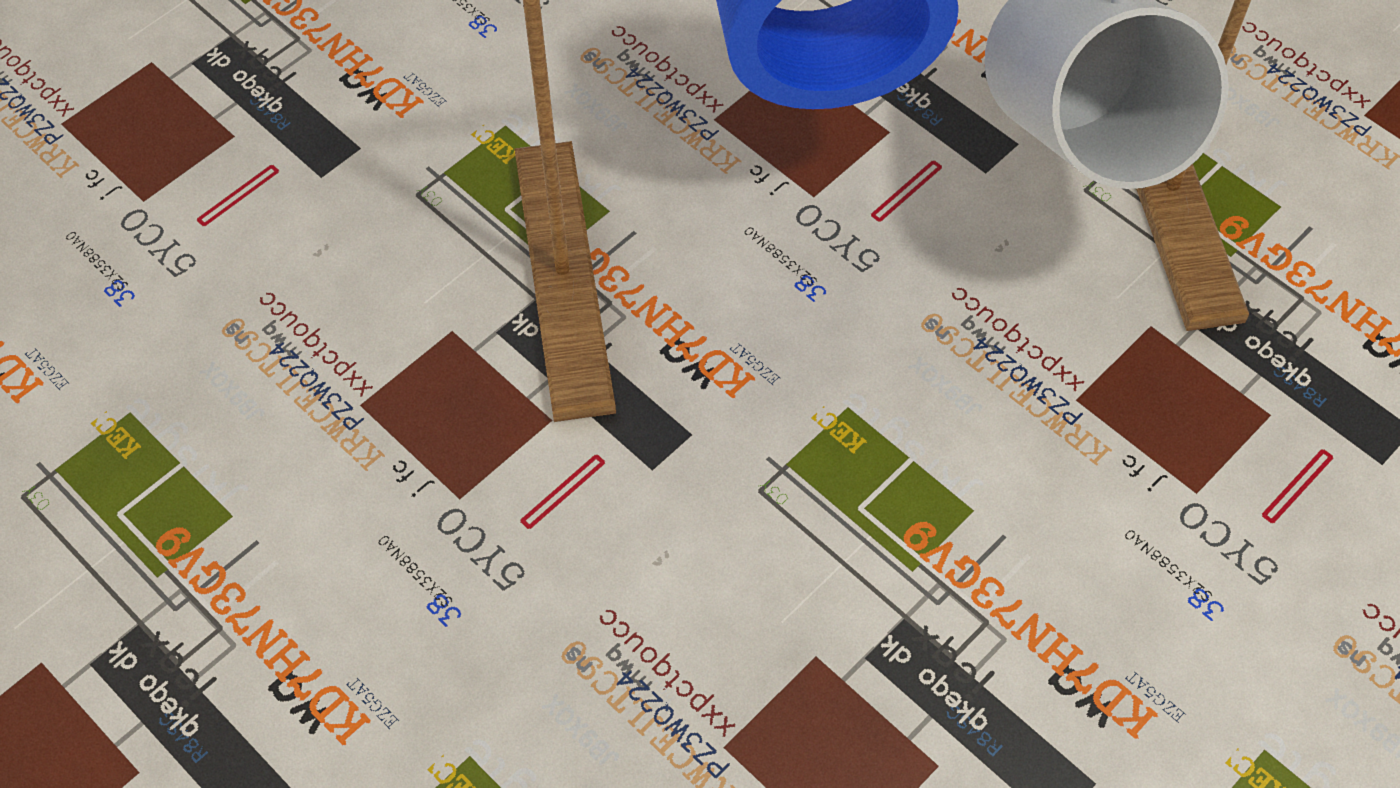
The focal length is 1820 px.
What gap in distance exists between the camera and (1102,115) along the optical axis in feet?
2.810

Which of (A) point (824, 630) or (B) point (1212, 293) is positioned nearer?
(A) point (824, 630)

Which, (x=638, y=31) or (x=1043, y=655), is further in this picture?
(x=638, y=31)

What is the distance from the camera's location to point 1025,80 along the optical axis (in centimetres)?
78.6

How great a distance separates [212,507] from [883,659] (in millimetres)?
319

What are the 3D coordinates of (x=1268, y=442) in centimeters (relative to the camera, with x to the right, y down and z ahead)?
(27.1, 2.3, 86.6)

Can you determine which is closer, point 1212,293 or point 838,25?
point 838,25

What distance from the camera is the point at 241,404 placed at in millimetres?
876

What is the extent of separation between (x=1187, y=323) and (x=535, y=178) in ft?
1.096

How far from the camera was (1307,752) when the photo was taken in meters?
0.789

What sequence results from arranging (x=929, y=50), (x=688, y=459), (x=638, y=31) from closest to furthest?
(x=929, y=50) → (x=688, y=459) → (x=638, y=31)

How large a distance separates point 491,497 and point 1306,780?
1.260ft

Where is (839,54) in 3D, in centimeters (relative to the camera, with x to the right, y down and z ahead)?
(6.3, -15.4, 82.5)

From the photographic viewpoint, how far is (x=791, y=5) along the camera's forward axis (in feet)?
3.291

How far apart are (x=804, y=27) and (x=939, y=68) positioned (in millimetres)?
169

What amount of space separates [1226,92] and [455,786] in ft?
1.446

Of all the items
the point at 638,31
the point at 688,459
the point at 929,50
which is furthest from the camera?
the point at 638,31

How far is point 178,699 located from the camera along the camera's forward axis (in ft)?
2.629

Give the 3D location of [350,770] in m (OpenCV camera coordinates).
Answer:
(-0.151, 0.163, 0.785)

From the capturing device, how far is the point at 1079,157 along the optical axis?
801mm

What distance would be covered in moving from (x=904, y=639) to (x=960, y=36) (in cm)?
35.6

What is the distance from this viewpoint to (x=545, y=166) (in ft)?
2.703

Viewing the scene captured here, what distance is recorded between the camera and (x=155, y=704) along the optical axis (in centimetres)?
80.0
